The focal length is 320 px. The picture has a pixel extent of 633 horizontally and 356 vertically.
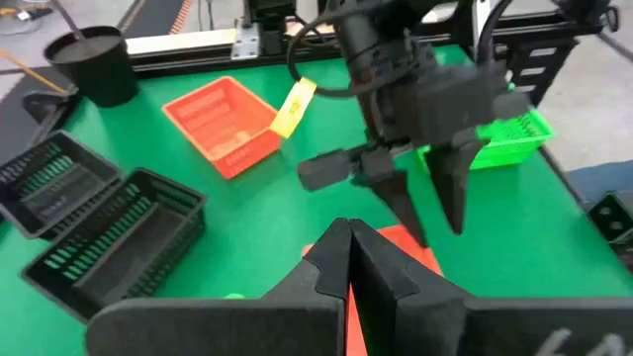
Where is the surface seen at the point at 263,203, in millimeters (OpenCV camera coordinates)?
(-72, 28, 417)

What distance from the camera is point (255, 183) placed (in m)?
0.44

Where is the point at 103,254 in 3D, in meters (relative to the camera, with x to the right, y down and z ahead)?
(-0.257, 0.087, 0.378)

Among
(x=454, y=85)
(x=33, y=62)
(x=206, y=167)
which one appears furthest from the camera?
(x=33, y=62)

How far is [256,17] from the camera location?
57.6 cm

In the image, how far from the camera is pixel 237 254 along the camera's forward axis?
37.2 centimetres

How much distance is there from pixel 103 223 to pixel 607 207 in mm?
568

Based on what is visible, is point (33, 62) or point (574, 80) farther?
point (33, 62)

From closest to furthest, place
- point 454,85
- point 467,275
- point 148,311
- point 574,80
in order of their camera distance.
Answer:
point 148,311, point 454,85, point 467,275, point 574,80

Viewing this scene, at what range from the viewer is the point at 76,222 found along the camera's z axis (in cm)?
34.3

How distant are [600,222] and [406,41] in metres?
0.33

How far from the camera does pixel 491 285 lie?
13.04 inches

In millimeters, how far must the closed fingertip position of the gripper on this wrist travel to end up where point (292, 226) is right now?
287

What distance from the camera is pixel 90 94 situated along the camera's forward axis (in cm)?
54.8

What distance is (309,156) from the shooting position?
1.524ft

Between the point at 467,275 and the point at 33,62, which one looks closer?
the point at 467,275

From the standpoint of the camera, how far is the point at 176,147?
19.51 inches

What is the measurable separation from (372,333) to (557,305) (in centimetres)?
4.9

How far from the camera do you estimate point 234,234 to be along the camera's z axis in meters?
0.39

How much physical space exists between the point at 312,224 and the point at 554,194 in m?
0.30

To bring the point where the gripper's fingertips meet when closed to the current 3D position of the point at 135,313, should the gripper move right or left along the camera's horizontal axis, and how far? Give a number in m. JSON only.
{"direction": "left", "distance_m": 0.030}

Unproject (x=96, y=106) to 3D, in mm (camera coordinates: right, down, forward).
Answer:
(-407, -138, 579)

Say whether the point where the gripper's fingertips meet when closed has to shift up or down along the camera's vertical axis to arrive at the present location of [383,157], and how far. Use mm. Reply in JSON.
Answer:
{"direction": "up", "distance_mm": 37}

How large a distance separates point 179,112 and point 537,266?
1.654ft

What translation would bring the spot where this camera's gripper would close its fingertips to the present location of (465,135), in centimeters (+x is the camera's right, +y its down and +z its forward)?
(9.7, -5.3, 12.5)

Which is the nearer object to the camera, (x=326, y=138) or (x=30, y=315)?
(x=30, y=315)

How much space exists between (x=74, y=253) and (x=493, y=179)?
0.51 metres
